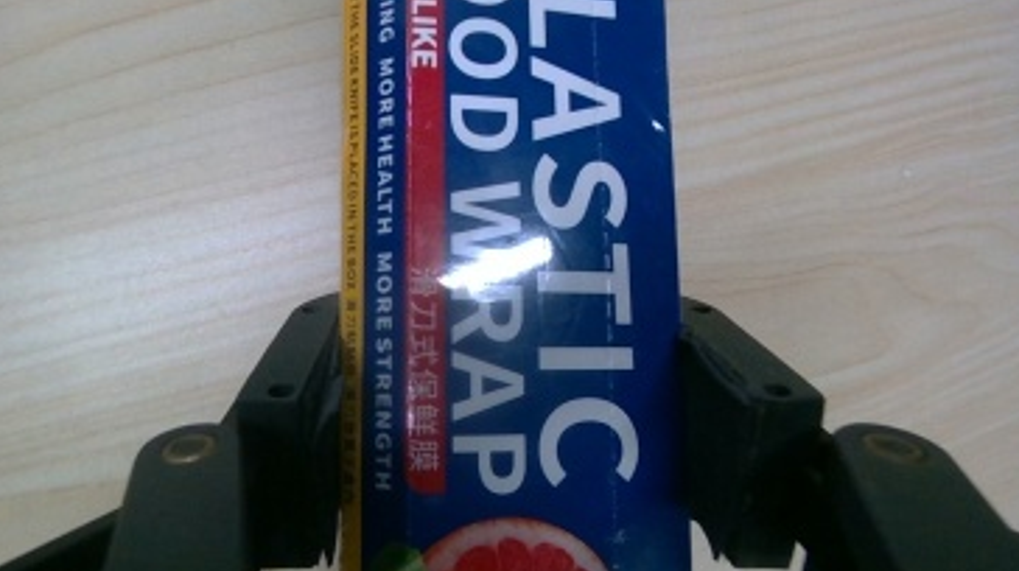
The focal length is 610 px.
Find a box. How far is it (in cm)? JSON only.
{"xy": [516, 519], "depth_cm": 7.3}
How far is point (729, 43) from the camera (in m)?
0.17
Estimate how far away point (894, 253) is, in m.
0.17
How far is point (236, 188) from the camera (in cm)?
15.1
